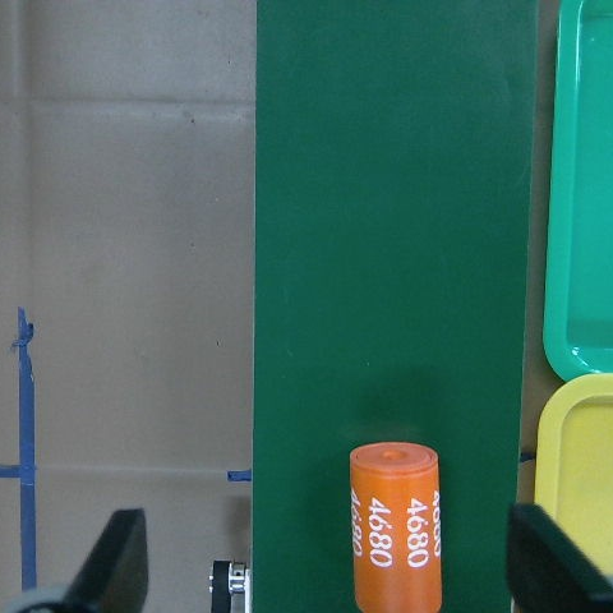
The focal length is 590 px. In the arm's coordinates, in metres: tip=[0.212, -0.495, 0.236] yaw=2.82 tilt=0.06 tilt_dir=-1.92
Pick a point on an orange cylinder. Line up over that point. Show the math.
Orange cylinder: pixel (395, 475)
Going straight down, the gripper lands at: (302, 401)
Error right in the image ~ 0.042 m
Error up in the image ~ -0.028 m
Image right, in the arm's axes = (cos(yaw), sin(yaw)) = (cos(2.82), sin(2.82)) = (-0.949, 0.316)
Image up, in the arm's axes = (-sin(yaw), cos(yaw)) = (-0.316, -0.949)
Move = error right * image right + error up * image up = 0.042 * (-0.949, 0.316) + (-0.028) * (-0.316, -0.949) = (-0.031, 0.040) m
New position = tip + move = (0.212, -0.495) + (-0.031, 0.040) = (0.181, -0.455) m
Length of the move = sqrt((-0.031)**2 + 0.040**2) = 0.051 m
Lined up to begin with (within 0.02 m)? 0.051 >= 0.02, so no
